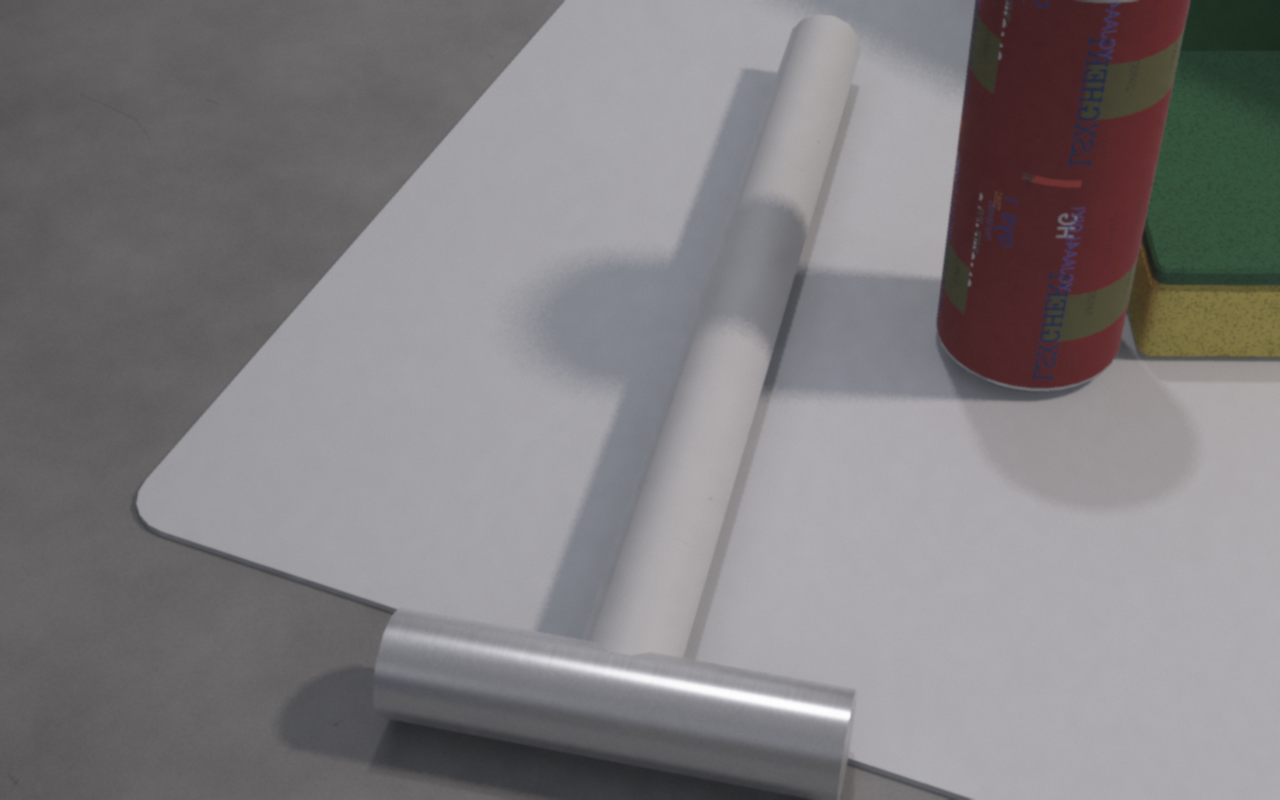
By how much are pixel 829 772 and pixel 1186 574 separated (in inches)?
4.99

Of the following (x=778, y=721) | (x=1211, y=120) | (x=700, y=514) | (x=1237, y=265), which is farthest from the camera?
(x=1211, y=120)

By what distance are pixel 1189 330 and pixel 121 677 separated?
309 millimetres

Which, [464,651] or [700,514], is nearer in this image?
[464,651]

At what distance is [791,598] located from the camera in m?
0.51

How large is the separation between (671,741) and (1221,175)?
0.26 m

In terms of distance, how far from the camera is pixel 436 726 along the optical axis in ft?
1.54

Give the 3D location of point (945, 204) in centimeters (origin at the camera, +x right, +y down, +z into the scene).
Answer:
(9.7, -6.2, 63.6)

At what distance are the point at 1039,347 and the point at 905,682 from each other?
114 mm

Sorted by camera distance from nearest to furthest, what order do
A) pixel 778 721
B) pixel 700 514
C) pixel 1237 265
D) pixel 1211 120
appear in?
pixel 778 721 < pixel 700 514 < pixel 1237 265 < pixel 1211 120

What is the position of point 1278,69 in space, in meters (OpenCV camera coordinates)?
(0.202, -0.105, 0.632)

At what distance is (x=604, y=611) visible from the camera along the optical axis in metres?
0.48

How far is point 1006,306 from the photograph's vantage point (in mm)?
546

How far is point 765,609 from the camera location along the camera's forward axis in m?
0.51

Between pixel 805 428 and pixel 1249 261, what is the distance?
13.3 cm

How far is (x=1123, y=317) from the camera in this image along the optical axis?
0.56m

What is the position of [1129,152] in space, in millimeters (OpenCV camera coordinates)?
(126, -64, 513)

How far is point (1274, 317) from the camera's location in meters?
0.57

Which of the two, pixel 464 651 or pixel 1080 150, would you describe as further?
pixel 1080 150

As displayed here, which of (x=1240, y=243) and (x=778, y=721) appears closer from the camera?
(x=778, y=721)

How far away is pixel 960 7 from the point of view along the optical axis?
2.377 ft

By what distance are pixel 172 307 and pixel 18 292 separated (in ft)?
0.16

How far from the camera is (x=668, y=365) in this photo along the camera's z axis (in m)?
0.58
